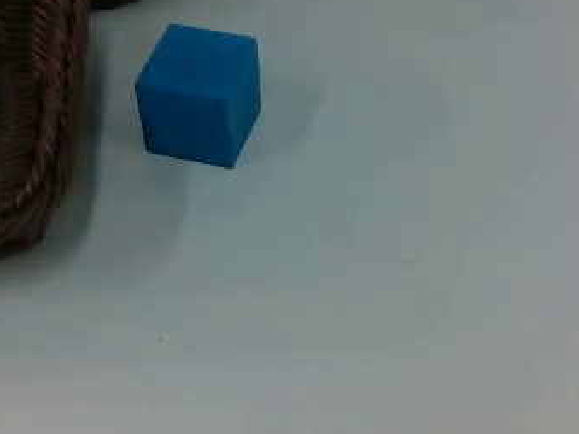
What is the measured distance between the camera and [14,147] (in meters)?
0.535

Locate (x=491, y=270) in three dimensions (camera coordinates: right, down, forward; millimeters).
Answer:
(94, 25, 491)

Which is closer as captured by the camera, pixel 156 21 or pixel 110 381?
pixel 110 381

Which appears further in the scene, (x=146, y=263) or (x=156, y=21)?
(x=156, y=21)

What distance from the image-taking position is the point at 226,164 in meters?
0.539

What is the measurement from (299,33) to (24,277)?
0.224 metres

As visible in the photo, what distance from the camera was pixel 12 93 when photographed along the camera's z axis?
564 mm

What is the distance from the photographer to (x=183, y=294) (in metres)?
0.486

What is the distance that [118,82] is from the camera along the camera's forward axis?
58.9cm

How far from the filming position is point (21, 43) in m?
0.571

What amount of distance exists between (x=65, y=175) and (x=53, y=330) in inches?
2.85

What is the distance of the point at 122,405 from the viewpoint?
44.7 cm

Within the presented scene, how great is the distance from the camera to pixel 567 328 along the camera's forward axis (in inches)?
18.43

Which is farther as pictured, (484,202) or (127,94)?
(127,94)

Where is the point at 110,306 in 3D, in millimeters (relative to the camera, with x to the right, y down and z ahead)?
(-84, 42, 483)

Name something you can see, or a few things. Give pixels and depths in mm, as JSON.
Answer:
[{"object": "blue cube", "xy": [198, 94], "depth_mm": 507}]

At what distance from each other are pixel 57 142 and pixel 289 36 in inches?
7.47

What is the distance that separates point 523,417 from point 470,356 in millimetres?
36
